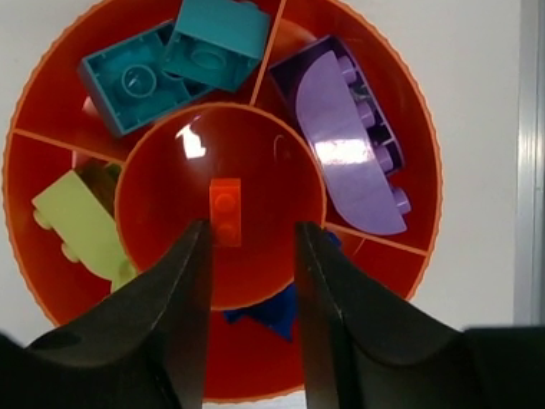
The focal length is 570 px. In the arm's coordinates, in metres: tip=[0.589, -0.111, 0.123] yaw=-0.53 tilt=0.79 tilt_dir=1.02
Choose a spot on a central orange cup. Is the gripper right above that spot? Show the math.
Central orange cup: at (210, 141)
Where the gripper would land: (251, 206)
Offset right in the image ≈ -0.014 m
Offset up in the image ≈ 0.021 m
Image right, in the arm's axes = (cos(yaw), sin(yaw)) = (cos(-0.53), sin(-0.53)) = (0.863, -0.506)
Image up, in the arm's axes = (-sin(yaw), cos(yaw)) = (0.506, 0.863)
Move = offset right * image right + offset up * image up = -0.014 * (0.863, -0.506) + 0.021 * (0.506, 0.863) = (-0.001, 0.025) m
Target = tip + move = (0.589, -0.111) + (-0.001, 0.025) = (0.588, -0.086) m
Length of the move = sqrt((-0.001)^2 + 0.025^2) = 0.025 m
Lined up (within 0.02 m)? 0.025 >= 0.02, so no
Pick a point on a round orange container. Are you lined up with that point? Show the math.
Round orange container: at (241, 137)
Where the gripper would land: (251, 206)
Offset right in the image ≈ -0.004 m
Offset up in the image ≈ 0.022 m
Image right, in the arm's axes = (cos(yaw), sin(yaw)) = (cos(-0.53), sin(-0.53)) = (0.863, -0.506)
Image up, in the arm's axes = (-sin(yaw), cos(yaw)) = (0.506, 0.863)
Move = offset right * image right + offset up * image up = -0.004 * (0.863, -0.506) + 0.022 * (0.506, 0.863) = (0.008, 0.021) m
Target = tip + move = (0.589, -0.111) + (0.008, 0.021) = (0.597, -0.090) m
Length of the move = sqrt(0.008^2 + 0.021^2) = 0.022 m
Lined up (within 0.02 m)? 0.022 >= 0.02, so no
